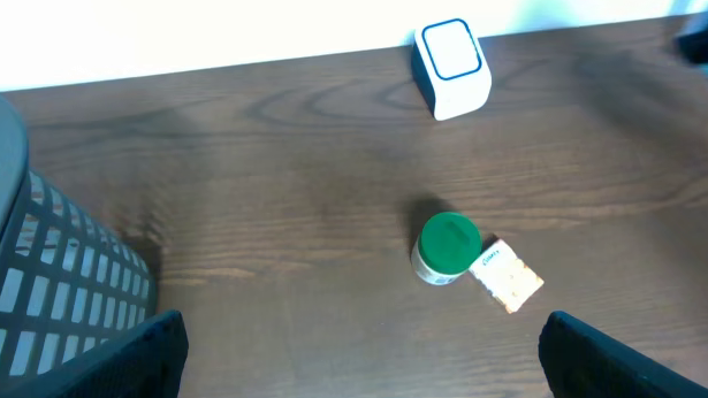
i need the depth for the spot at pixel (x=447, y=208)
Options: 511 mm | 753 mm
511 mm
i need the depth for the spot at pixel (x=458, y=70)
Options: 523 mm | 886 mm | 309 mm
523 mm
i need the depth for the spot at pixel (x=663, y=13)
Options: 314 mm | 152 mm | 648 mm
648 mm
